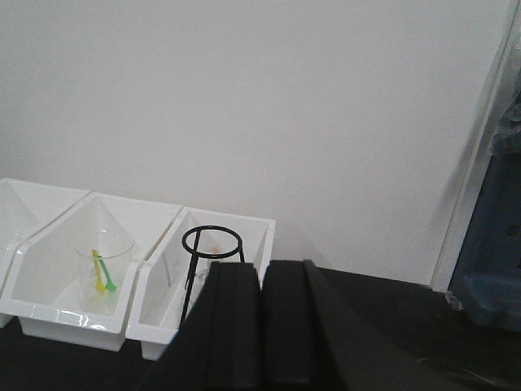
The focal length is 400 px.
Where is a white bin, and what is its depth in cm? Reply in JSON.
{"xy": [41, 291], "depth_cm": 54.6}
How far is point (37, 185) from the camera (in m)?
0.693
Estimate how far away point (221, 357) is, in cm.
7.5
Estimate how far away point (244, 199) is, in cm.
72.3
